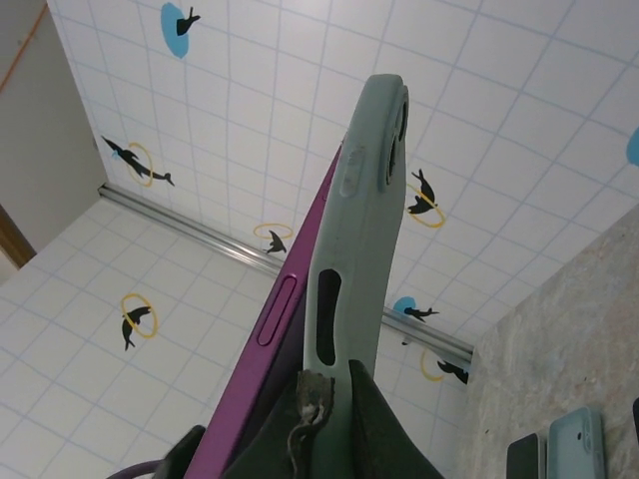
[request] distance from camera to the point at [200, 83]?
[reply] 64 cm
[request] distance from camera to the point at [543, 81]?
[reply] 44 cm
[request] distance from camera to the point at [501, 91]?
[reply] 47 cm
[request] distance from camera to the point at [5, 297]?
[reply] 78 cm
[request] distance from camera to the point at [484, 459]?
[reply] 57 cm
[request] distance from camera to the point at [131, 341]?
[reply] 77 cm
